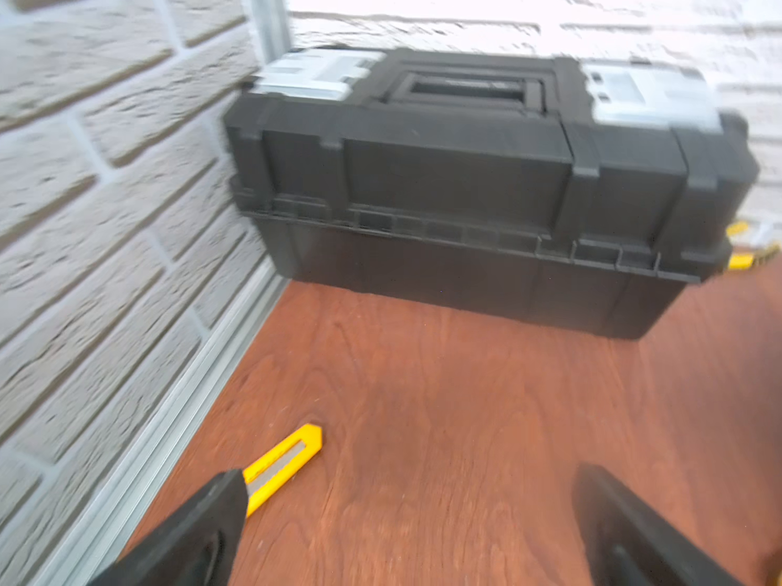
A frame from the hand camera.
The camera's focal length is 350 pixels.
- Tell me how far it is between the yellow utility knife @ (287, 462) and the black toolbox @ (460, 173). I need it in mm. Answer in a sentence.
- A string stretched from the yellow utility knife @ (287, 462) to the black toolbox @ (460, 173) would measure 251 millimeters.
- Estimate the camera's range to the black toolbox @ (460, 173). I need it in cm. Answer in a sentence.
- The black toolbox @ (460, 173) lies at roughly 26.9 centimeters from the camera.
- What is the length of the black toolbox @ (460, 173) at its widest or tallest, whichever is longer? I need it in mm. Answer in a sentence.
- Taking its longest dimension, the black toolbox @ (460, 173) measures about 394 millimeters.
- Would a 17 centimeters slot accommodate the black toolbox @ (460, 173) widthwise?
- no
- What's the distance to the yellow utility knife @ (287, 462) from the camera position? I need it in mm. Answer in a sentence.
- In camera coordinates, the yellow utility knife @ (287, 462) has a depth of 279 millimeters.
